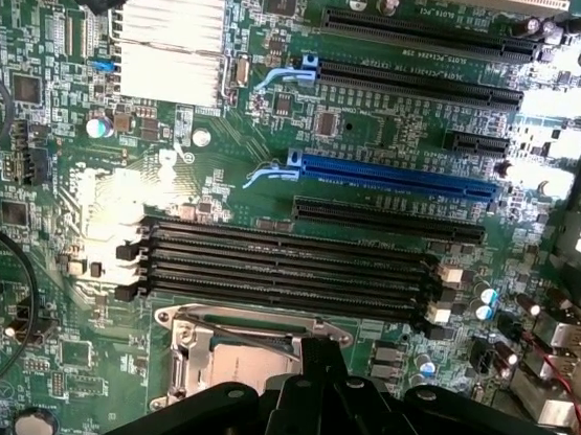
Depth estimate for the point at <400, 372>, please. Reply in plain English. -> From the lens, the point at <400, 372> is about 222 mm away.
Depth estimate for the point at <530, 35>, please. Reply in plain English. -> From the lens, the point at <530, 35> is about 173 mm away.
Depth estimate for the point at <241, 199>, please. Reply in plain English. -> From the lens, the point at <241, 199> is about 195 mm away.
